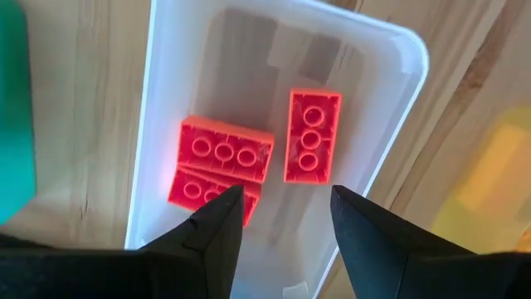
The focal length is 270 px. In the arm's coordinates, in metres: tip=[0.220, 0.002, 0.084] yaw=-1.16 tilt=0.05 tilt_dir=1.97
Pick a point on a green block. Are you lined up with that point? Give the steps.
Green block: pixel (17, 160)
Going straight down, the gripper lands at: (288, 141)
Gap right in the picture ≈ -0.209 m
Gap up in the picture ≈ -0.020 m
Picture right, in the arm's axes = (cos(yaw), sin(yaw)) = (cos(-1.16), sin(-1.16)) = (0.399, -0.917)
Picture up, in the arm's axes = (-sin(yaw), cos(yaw)) = (0.917, 0.399)
Move = gap right · picture right + gap up · picture up = -0.209 · (0.399, -0.917) + (-0.020) · (0.917, 0.399) = (-0.102, 0.184) m
New position = tip + move = (0.220, 0.002) + (-0.102, 0.184) = (0.118, 0.186) m
Distance to move = √((-0.102)² + 0.184²) = 0.210 m
Lined up (within 0.02 m)? 0.210 ≥ 0.02, so no
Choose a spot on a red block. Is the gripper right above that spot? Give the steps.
Red block: pixel (314, 103)
Going straight down, the gripper lands at: (288, 141)
Gap right in the picture ≈ 0.016 m
Gap up in the picture ≈ 0.026 m
Picture right, in the arm's axes = (cos(yaw), sin(yaw)) = (cos(-1.16), sin(-1.16)) = (0.399, -0.917)
Picture up, in the arm's axes = (-sin(yaw), cos(yaw)) = (0.917, 0.399)
Move = gap right · picture right + gap up · picture up = 0.016 · (0.399, -0.917) + 0.026 · (0.917, 0.399) = (0.030, -0.004) m
New position = tip + move = (0.220, 0.002) + (0.030, -0.004) = (0.250, -0.002) m
Distance to move = √(0.030² + (-0.004)²) = 0.030 m
Lined up (within 0.02 m)? 0.030 ≥ 0.02, so no
